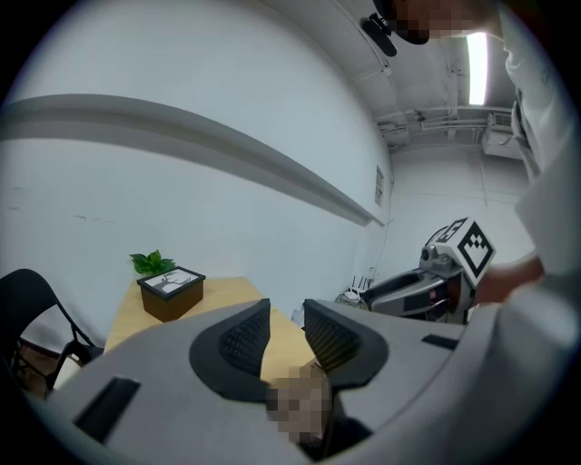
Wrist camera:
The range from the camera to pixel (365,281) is 2175 mm.
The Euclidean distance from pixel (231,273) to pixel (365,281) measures 2266 mm.
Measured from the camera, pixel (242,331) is 72 mm away.
